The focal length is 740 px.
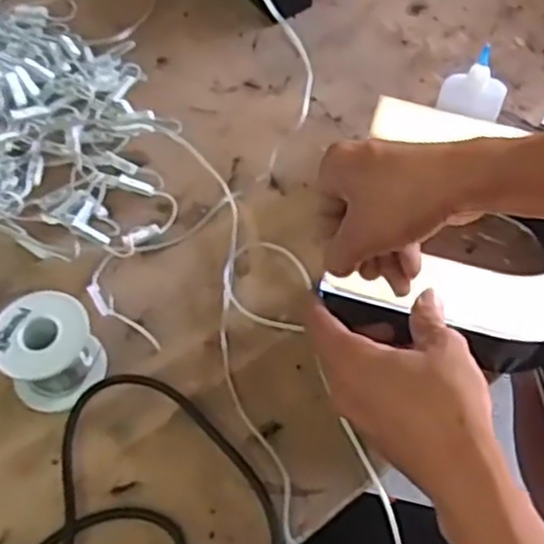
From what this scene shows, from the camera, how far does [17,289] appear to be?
1.723 ft

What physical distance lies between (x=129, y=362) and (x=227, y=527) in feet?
0.40

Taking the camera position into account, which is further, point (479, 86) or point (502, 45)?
point (502, 45)

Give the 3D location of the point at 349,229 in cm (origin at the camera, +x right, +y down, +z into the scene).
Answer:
(4.3, -2.4, 40.6)

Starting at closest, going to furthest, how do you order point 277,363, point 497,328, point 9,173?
point 497,328 → point 277,363 → point 9,173

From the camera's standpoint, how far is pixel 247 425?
1.554 ft

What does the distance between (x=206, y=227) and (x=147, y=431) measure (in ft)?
0.51

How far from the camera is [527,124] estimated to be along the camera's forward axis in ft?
1.92

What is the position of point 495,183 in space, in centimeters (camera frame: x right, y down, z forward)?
(11.5, -4.5, 37.0)

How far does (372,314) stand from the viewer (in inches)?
18.15

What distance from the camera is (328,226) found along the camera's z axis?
0.46 meters

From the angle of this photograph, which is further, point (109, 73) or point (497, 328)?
point (109, 73)

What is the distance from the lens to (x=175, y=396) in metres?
0.48

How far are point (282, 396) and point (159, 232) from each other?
149mm

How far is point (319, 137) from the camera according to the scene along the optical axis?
587 millimetres

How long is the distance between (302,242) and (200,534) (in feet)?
0.65

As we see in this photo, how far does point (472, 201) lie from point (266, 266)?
186 millimetres

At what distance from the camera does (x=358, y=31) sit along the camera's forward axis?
2.110 ft

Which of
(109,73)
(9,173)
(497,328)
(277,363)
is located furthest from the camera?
(109,73)

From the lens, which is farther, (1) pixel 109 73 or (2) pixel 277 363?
(1) pixel 109 73

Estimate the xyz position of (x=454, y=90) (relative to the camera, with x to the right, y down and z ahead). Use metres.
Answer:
(0.136, -0.135, 0.532)

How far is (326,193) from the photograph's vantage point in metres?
0.44

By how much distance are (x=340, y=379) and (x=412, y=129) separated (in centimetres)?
21.2
